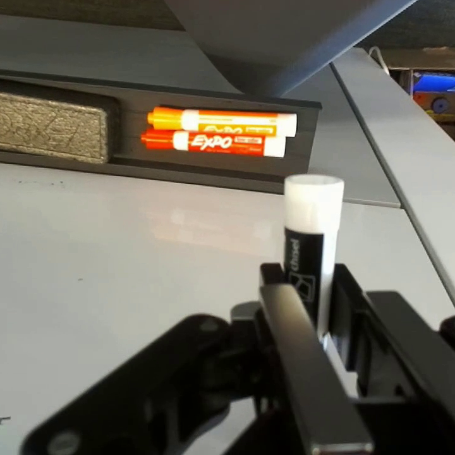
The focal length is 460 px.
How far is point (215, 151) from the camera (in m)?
0.394
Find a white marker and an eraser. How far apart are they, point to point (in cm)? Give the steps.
White marker: at (313, 202), depth ≈ 14.0 cm
Eraser: at (33, 121), depth ≈ 38.3 cm
Offset in the image plane ≈ 20.1 cm
Depth offset = 38.3 - 14.0 = 24.3 cm
Distance = √(offset in the image plane² + depth offset²) = √(20.1² + 24.3²) = 31.5 cm
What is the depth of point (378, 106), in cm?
69.4
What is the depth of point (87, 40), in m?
1.010
